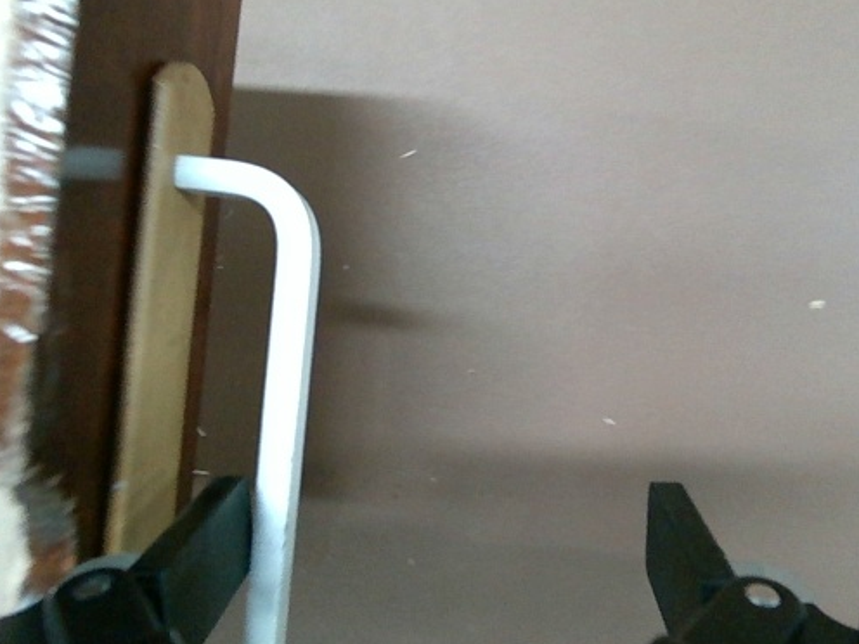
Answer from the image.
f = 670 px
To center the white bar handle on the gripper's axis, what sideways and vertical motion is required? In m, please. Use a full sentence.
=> For a straight-on approach to the white bar handle, shift the end effector 0.05 m to the left and 0.09 m up.
